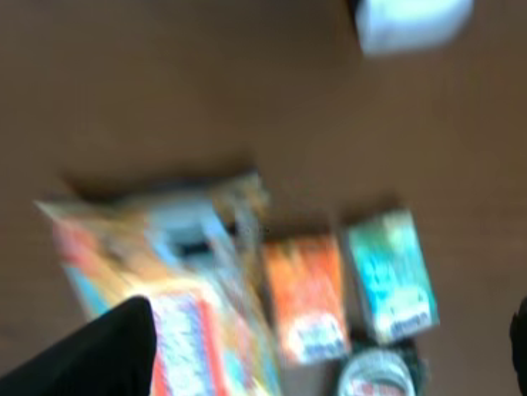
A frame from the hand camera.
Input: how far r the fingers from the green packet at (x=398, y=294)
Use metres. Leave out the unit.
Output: 0.247
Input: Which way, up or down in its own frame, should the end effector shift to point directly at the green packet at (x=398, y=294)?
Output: down
